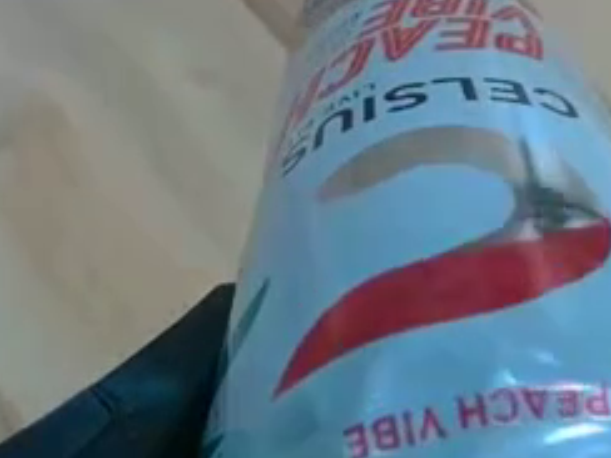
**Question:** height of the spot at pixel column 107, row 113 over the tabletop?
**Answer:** 0.000 m.

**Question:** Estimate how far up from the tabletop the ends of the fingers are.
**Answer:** 0.220 m.

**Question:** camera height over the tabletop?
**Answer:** 0.331 m.

